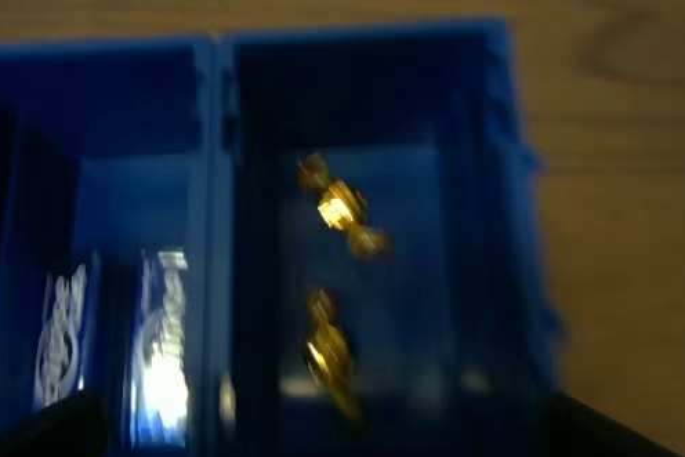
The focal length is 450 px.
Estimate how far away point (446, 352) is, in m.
0.202
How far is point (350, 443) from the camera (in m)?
0.195
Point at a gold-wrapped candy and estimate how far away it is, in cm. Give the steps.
Position in the image: (343, 206)
Endpoints: (301, 162), (383, 253)
Span in the image = sqrt((383 - 301)^2 + (253 - 162)^2) = 122 px
True span ≈ 6.1 cm
Distance = focal length * true span / span in the image = 450 * 6.1 / 122 = 22.5 cm
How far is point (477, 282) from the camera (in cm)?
17.0
